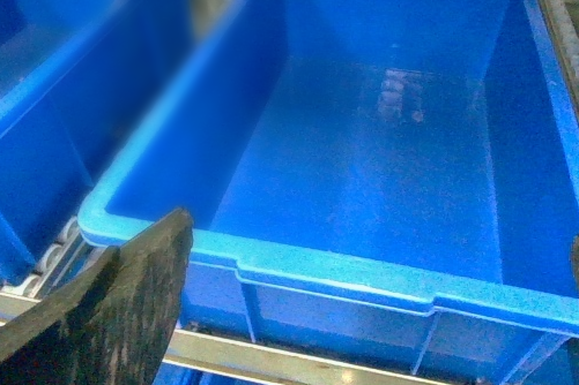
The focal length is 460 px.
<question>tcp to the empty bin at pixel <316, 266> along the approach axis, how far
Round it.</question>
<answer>12cm.</answer>
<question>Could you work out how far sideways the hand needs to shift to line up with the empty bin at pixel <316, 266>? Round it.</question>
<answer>2cm to the left.</answer>
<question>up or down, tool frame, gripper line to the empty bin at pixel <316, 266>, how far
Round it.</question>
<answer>14cm down.</answer>
